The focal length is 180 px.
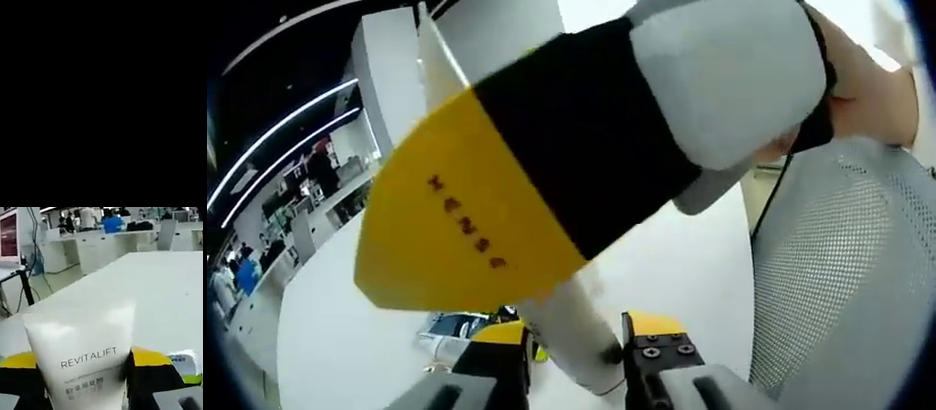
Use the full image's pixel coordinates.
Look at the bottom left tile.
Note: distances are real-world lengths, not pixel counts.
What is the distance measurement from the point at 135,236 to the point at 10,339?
8.882ft

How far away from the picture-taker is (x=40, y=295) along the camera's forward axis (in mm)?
2665

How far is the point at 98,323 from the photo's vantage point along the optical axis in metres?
0.091

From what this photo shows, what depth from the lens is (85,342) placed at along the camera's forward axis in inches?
3.56

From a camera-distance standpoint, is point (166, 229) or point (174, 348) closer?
point (174, 348)

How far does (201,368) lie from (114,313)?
25.8cm

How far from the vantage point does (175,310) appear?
44.5 cm

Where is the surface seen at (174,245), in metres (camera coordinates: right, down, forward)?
(0.907, -0.733, 1.986)

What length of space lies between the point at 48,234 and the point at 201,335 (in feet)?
11.695

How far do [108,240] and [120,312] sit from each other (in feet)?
8.601

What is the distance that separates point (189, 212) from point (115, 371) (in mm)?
4412

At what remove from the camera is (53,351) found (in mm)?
85

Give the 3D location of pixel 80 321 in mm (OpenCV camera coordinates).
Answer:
(-10, 6, 87)

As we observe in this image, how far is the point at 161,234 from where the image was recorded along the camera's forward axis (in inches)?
78.55

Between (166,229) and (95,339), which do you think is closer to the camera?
(95,339)

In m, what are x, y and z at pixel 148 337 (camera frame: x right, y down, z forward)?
(0.100, 0.064, 0.380)

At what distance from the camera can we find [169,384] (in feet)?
0.261

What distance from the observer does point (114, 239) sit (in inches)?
96.85

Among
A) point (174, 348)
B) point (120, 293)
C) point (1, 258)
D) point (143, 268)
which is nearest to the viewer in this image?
point (174, 348)

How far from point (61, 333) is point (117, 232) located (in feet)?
8.526

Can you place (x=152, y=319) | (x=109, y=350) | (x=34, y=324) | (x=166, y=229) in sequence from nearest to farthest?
(x=34, y=324)
(x=109, y=350)
(x=152, y=319)
(x=166, y=229)

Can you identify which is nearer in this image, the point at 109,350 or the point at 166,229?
the point at 109,350

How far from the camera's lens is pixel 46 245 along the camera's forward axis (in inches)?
132.05
